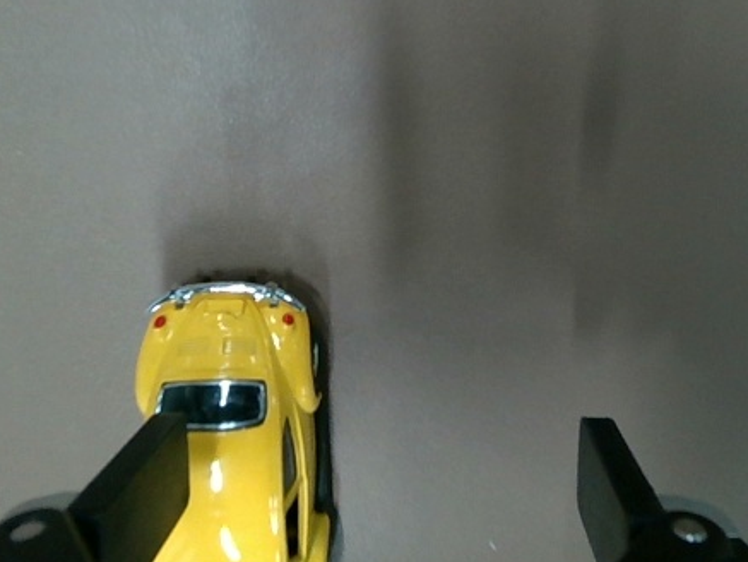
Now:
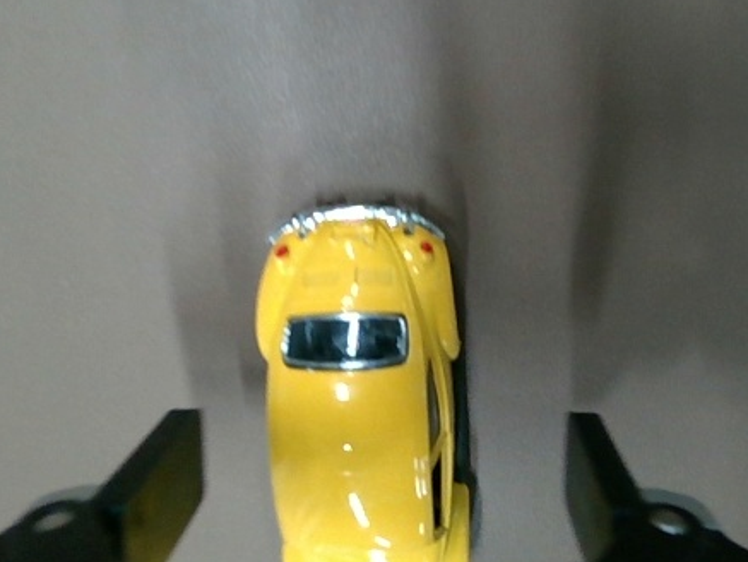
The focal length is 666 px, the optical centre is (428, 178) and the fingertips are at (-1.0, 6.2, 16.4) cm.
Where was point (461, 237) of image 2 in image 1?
[323, 301]
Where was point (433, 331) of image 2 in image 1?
[292, 392]
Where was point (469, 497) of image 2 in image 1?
[330, 524]
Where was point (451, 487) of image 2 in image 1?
[307, 521]
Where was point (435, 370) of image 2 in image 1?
[292, 426]
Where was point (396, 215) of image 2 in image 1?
[262, 291]
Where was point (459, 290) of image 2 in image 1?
[320, 348]
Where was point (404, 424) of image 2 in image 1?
[260, 476]
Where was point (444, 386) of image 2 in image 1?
[300, 437]
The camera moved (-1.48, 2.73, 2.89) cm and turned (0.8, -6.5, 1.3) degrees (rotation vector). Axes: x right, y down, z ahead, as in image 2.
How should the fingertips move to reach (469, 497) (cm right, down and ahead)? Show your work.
Match in image 1: (330, 524)
Lens distortion: small
Corrected for the turn = (330, 524) rotated by (-0.8, 6.5, -1.3) degrees = (414, 534)
Shift in x = 414 - 469 = -55 px
Pixels from centre = 414 - 428 = -14 px
Depth = (focal length · move right - pixels from centre · move ahead) / shift = (666 · (-1.48) - (-14) · 2.89) / (-55) = (-985.68 - (-40.46)) / (-55) = -945.22 / (-55) = 17.2 cm
Right of the camera = (x - centre x) · depth / focal length = (469 - 428) · 17.2 / 666 = 1.1 cm
Down from the camera = (y - centre y) · depth / focal length = (497 - 178) · 17.2 / 666 = 8.2 cm
Offset = (right, down, depth) - fingertips = (1.1, 8.2, 17.2) - (-1.0, 6.2, 16.4) = (2.1, 2.0, 0.8) cm
Would closing now pinch that exact spot? no
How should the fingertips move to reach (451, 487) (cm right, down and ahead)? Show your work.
Match in image 1: (307, 521)
Lens distortion: small
Corrected for the turn = (307, 521) rotated by (-0.8, 6.5, -1.3) degrees = (391, 530)
Shift in x = 391 - 451 = -60 px
Pixels from centre = 391 - 428 = -37 px
Depth = (focal length · move right - pixels from centre · move ahead) / shift = (666 · (-1.48) - (-37) · 2.89) / (-60) = (-985.68 - (-106.93)) / (-60) = -878.75 / (-60) = 14.6 cm
Right of the camera = (x - centre x) · depth / focal length = (451 - 428) · 14.6 / 666 = 0.5 cm
Down from the camera = (y - centre y) · depth / focal length = (487 - 178) · 14.6 / 666 = 6.8 cm
Offset = (right, down, depth) - fingertips = (0.5, 6.8, 14.6) - (-1.0, 6.2, 16.4) = (1.5, 0.6, -1.8) cm
Would closing now pinch that exact spot? yes
